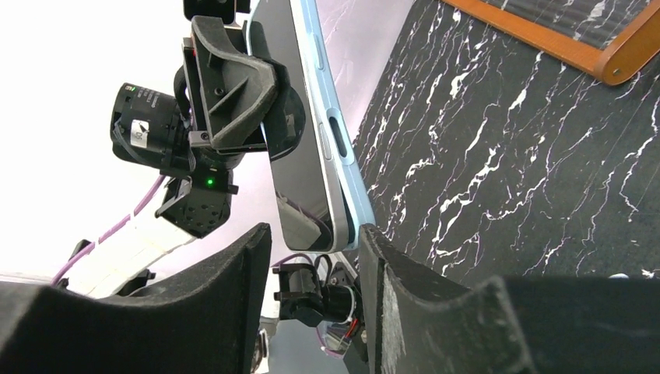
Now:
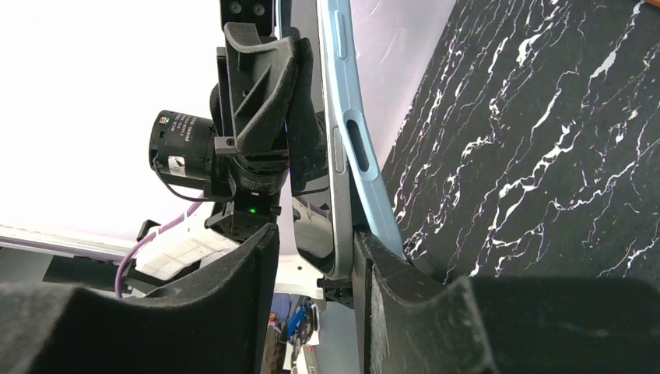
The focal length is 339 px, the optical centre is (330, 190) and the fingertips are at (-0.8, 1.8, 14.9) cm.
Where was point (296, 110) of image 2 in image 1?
[271, 118]
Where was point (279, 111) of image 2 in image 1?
[255, 119]
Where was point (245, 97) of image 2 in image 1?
[219, 98]
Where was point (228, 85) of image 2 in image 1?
[199, 81]
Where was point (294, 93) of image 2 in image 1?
[271, 109]
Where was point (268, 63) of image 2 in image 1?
[245, 75]
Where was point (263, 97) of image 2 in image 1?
[239, 102]
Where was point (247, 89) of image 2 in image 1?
[219, 88]
